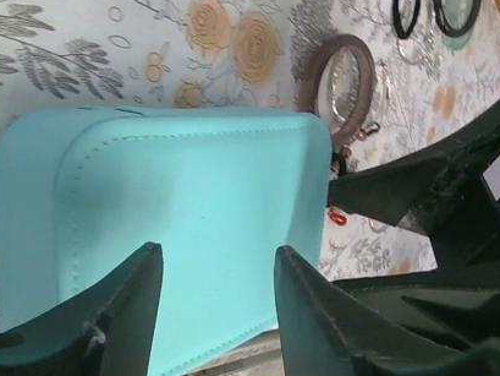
The approach depth from the fingertips to the rounded teal stitched case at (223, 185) is about 4.5 cm.
The left/right displacement of the rounded teal stitched case relative to the tool tip is 0.4 cm to the right.
